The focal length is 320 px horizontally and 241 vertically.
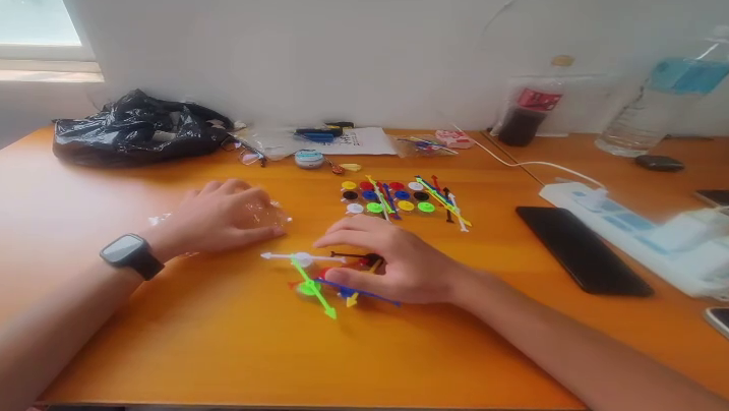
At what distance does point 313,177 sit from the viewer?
557 millimetres

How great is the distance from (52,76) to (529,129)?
1078mm

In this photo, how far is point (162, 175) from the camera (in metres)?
0.506

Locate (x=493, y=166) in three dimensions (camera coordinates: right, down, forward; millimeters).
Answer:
(238, -102, 657)

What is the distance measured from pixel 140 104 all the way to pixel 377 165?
50.1 centimetres

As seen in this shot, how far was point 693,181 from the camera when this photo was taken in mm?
687

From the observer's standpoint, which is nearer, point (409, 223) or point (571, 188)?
point (409, 223)

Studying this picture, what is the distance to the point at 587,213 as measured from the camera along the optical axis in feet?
1.790

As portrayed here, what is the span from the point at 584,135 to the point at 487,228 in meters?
0.511

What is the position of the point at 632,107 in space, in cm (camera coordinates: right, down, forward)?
(53.8, -27.2, 71.7)

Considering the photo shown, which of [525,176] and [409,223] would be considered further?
[525,176]

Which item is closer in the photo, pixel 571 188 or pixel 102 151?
pixel 102 151

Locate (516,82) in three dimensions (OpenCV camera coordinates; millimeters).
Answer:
(316, -339, 671)

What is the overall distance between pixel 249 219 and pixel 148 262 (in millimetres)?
129

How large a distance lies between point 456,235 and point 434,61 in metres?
0.441

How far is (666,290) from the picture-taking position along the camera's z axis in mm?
478

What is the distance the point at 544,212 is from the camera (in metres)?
0.556

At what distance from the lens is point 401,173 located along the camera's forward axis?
600 mm

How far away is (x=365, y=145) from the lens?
0.652m

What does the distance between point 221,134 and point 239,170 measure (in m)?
0.118

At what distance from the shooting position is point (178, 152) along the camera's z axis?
0.513 meters
